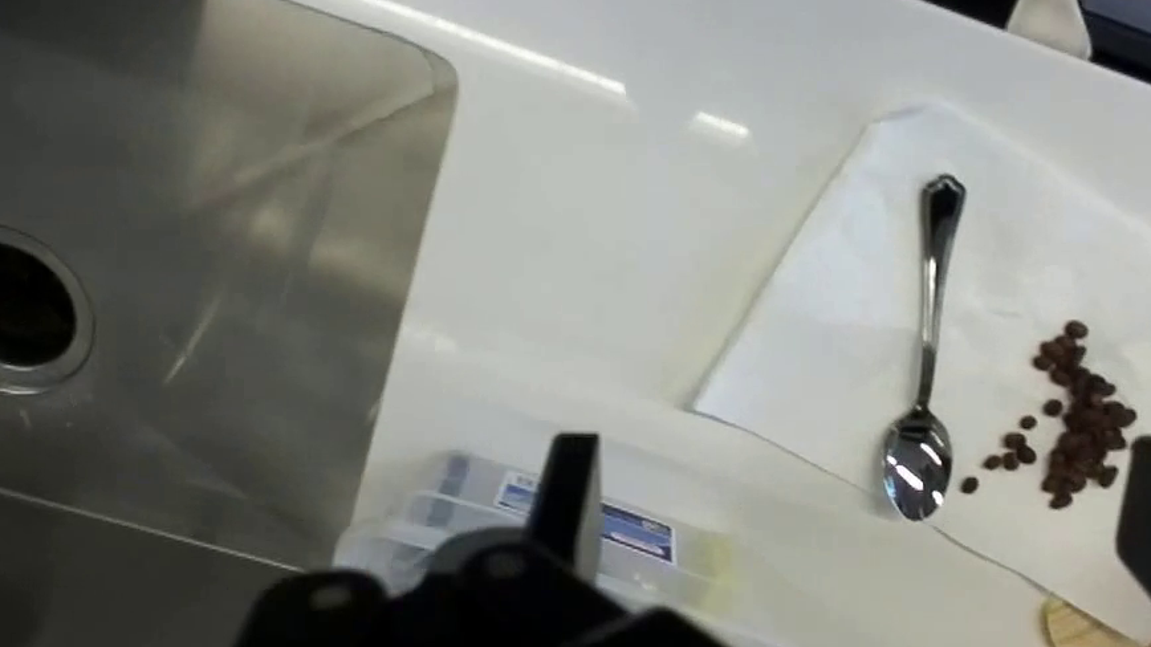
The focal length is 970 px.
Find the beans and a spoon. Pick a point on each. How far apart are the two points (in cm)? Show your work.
Beans: at (1088, 420), depth ≈ 47.4 cm
Spoon: at (935, 287), depth ≈ 45.2 cm
Difference across the image ≈ 10.2 cm
Depth difference = 47.4 − 45.2 = 2.2 cm
Total distance = √(difference across the image² + depth difference²) = √(10.2² + 2.2²) = 10.4 cm
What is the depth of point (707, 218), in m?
0.443
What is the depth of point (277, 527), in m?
0.513
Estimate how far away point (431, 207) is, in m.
0.445
